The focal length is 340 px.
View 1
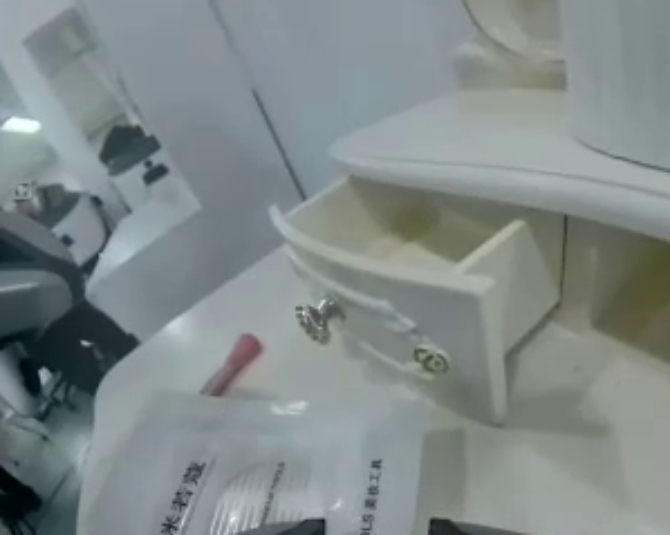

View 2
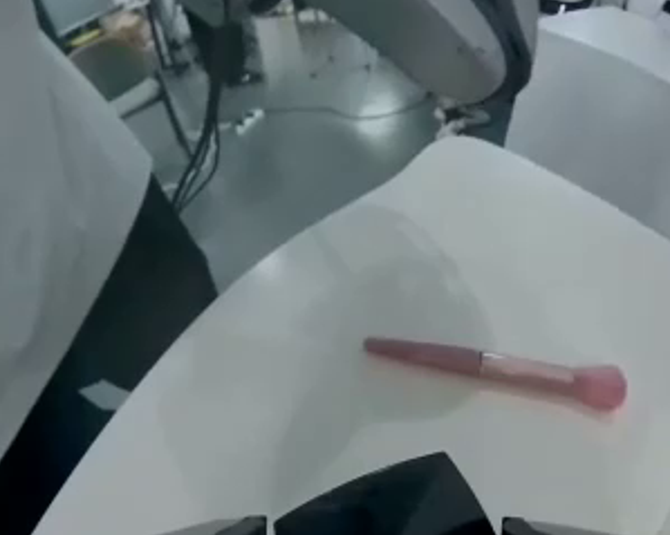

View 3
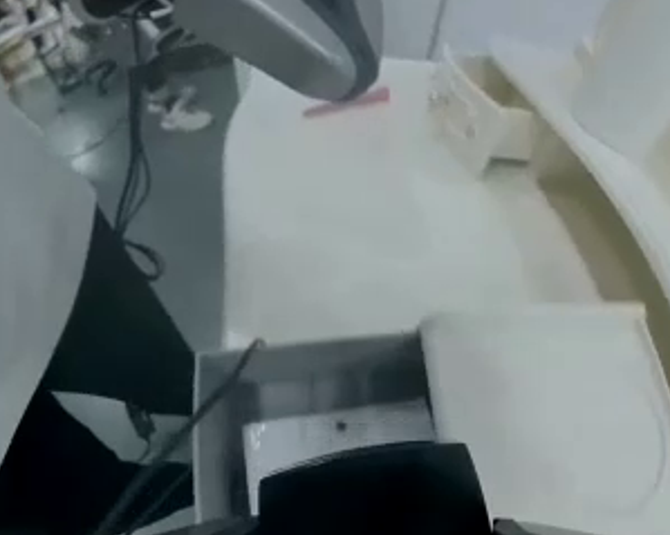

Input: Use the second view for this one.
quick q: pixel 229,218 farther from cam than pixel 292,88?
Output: no
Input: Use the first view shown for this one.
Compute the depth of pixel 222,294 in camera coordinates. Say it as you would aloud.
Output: three hundred forty-four millimetres
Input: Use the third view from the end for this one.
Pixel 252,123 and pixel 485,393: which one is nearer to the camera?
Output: pixel 485,393
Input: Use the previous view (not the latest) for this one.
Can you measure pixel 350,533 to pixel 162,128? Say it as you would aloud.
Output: two thousand five hundred twenty-seven millimetres
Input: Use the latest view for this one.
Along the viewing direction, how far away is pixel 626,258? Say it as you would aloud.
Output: two hundred seventy-four millimetres
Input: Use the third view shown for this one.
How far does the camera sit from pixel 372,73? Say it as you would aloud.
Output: one hundred twenty-two millimetres
